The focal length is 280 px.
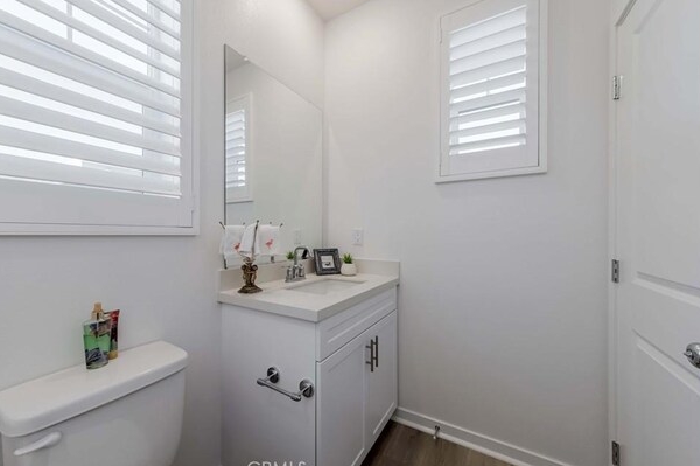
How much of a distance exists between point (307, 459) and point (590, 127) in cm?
180

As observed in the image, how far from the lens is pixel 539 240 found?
1336 mm

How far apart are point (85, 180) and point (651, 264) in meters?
1.84

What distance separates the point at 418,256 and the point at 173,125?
1351 millimetres

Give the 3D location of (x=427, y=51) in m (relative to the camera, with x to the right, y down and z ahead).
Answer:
(0.45, -1.05, 1.60)

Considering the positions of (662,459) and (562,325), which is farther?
(562,325)

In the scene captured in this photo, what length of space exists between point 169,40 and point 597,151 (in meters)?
1.84

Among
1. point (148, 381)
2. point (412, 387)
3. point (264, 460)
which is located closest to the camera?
point (148, 381)

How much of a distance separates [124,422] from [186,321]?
1.31 feet

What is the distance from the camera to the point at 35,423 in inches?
25.4

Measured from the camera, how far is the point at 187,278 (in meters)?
1.15

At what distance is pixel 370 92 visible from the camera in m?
1.79

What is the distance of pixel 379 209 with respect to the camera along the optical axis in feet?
5.79

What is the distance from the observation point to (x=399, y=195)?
170 centimetres

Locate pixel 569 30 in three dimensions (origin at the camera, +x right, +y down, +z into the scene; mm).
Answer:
(1003, -921, 1255)

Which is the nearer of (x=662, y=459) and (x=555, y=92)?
(x=662, y=459)

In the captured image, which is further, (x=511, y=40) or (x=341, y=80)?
(x=341, y=80)

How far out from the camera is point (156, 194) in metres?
1.04

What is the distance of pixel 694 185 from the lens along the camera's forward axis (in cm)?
73

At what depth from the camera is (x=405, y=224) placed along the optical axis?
1.68 m

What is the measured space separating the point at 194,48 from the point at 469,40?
134 centimetres

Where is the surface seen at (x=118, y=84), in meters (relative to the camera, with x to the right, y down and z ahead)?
(-0.78, -0.50, 0.93)

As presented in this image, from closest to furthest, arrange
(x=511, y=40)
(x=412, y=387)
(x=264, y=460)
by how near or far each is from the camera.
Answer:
1. (x=264, y=460)
2. (x=511, y=40)
3. (x=412, y=387)
